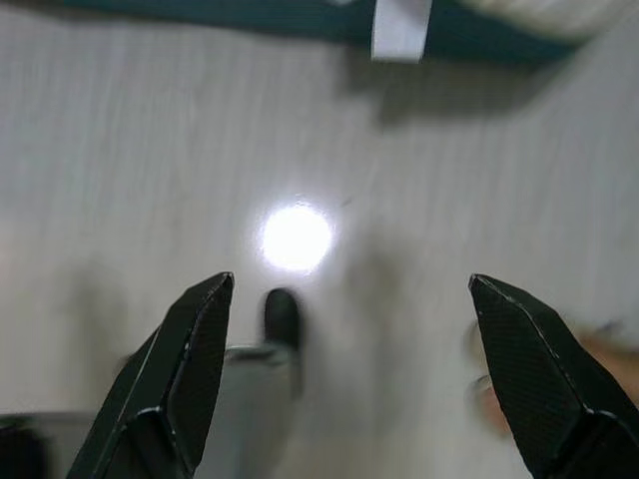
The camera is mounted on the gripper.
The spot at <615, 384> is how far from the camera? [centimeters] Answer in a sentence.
From where the picture was taken, the spot at <615, 384> is about 7 cm away.
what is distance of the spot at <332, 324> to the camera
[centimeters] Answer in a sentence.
The camera sees the spot at <332, 324> at a depth of 66 cm.
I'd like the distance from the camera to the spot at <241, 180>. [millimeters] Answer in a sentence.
The depth of the spot at <241, 180> is 667 mm.
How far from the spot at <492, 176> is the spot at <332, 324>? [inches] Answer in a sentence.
The distance separating the spot at <332, 324> and the spot at <492, 176> is roughly 14 in.
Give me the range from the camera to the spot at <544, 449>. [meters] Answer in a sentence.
Measured from the camera, the spot at <544, 449> is 0.08 m away.
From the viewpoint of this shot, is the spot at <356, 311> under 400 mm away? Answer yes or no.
no
